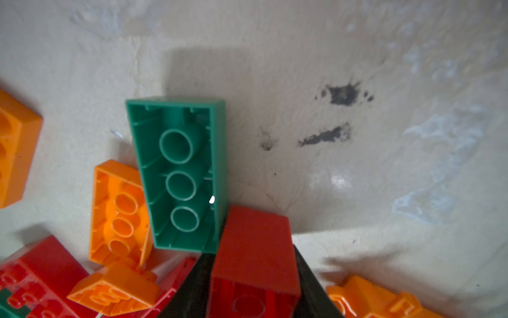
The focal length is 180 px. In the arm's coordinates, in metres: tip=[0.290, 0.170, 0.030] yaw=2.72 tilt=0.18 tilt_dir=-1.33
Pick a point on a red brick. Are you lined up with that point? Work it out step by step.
Red brick: at (255, 242)
Where the gripper would land: (251, 236)
Gap right in the image ~ 0.004 m
Gap up in the image ~ 0.020 m (as if seen from straight overhead; perspective puts the point's pixel below the landing spot)
Image right, in the arm's axes = (cos(yaw), sin(yaw)) = (cos(2.72), sin(2.72)) = (-0.912, 0.409)
Image up, in the arm's axes = (-sin(yaw), cos(yaw)) = (-0.409, -0.912)
Move = gap right * image right + gap up * image up = 0.004 * (-0.912, 0.409) + 0.020 * (-0.409, -0.912) = (-0.012, -0.017) m
Target = tip + move = (0.290, 0.170) + (-0.012, -0.017) = (0.278, 0.153) m
Length of the move = sqrt((-0.012)**2 + (-0.017)**2) = 0.021 m
Lined up (within 0.02 m)? 0.021 >= 0.02, so no
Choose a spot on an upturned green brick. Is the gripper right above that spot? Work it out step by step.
Upturned green brick: at (178, 176)
Where the gripper would land: (251, 236)
Gap right in the image ~ -0.029 m
Gap up in the image ~ 0.046 m
Image right, in the arm's axes = (cos(yaw), sin(yaw)) = (cos(2.72), sin(2.72)) = (-0.912, 0.409)
Image up, in the arm's axes = (-sin(yaw), cos(yaw)) = (-0.409, -0.912)
Move = gap right * image right + gap up * image up = -0.029 * (-0.912, 0.409) + 0.046 * (-0.409, -0.912) = (0.008, -0.054) m
Target = tip + move = (0.290, 0.170) + (0.008, -0.054) = (0.298, 0.116) m
Length of the move = sqrt(0.008**2 + (-0.054)**2) = 0.055 m
Lined up (within 0.02 m)? 0.055 >= 0.02, so no
